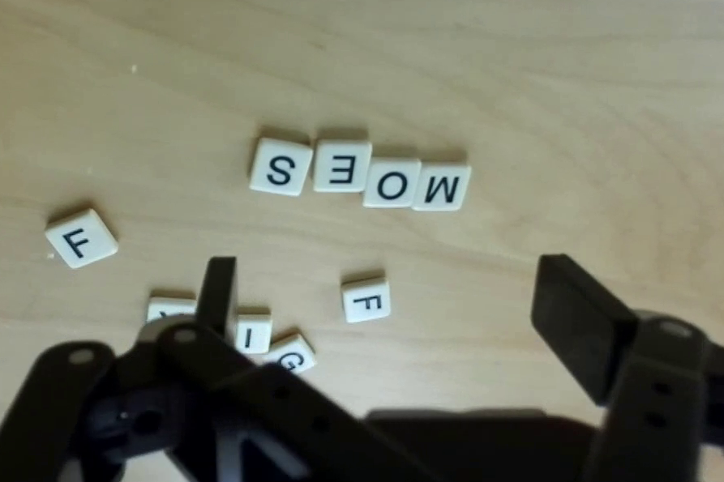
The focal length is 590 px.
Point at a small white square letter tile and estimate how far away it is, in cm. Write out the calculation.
Location: (366, 294)
Edges: (343, 304), (390, 296)
Span in the image = √((390 - 343)² + (304 - 296)²) = 48 px
Physical span ≈ 1.9 cm
Distance = focal length · physical span / span in the image = 590 · 1.9 / 48 = 23.4 cm
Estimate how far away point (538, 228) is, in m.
0.236
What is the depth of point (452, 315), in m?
0.258
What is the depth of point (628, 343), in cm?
12.5
